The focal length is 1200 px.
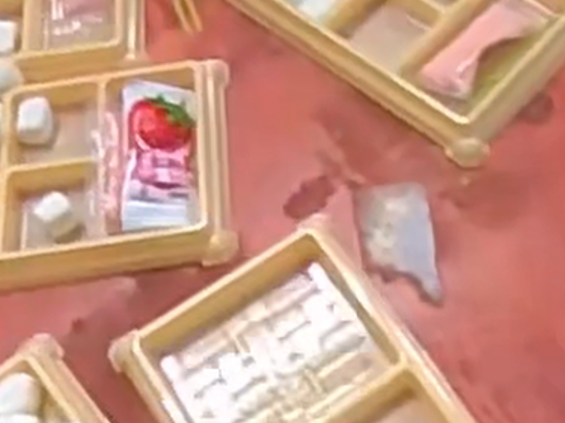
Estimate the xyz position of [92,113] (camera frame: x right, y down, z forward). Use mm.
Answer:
(-64, -34, 419)

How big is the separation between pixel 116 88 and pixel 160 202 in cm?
4.9

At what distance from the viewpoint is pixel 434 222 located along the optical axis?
396mm

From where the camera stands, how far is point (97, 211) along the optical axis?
15.85 inches

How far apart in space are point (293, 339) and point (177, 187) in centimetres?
6.5

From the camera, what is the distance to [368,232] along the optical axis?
1.300 ft

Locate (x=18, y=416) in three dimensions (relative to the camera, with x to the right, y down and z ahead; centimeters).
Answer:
(-7.9, 6.2, 38.0)

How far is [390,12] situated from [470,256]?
0.099m

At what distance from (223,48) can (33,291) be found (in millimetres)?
112

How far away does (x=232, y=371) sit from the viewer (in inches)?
15.16

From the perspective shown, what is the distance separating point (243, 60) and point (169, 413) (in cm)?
13.4

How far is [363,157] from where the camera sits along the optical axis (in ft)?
1.346

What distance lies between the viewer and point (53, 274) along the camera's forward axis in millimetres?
403

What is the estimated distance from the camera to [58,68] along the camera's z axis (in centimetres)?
44.6

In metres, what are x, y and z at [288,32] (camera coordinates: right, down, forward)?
(0.002, -0.065, 0.436)

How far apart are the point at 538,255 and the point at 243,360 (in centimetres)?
10.0

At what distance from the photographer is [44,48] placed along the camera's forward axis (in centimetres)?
45.3

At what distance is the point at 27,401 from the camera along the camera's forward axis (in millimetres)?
383
